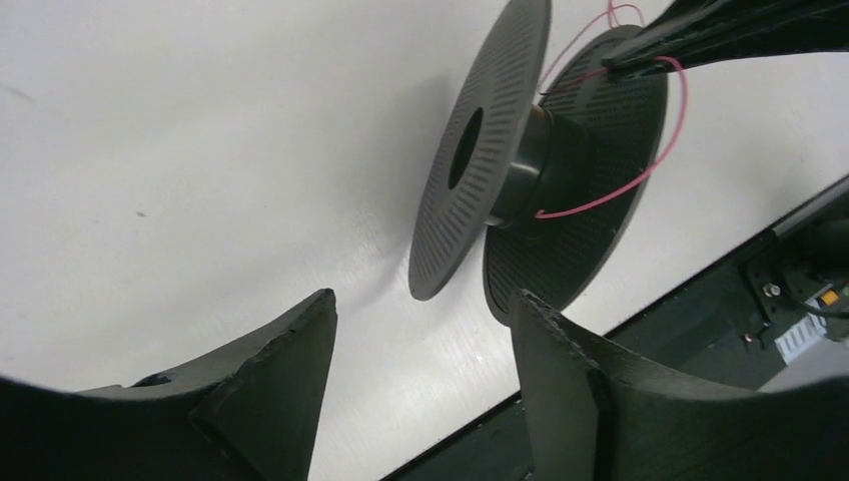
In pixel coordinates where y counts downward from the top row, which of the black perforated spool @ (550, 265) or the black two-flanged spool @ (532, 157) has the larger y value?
The black perforated spool
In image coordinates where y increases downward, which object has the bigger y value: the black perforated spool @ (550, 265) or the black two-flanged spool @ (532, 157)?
The black perforated spool
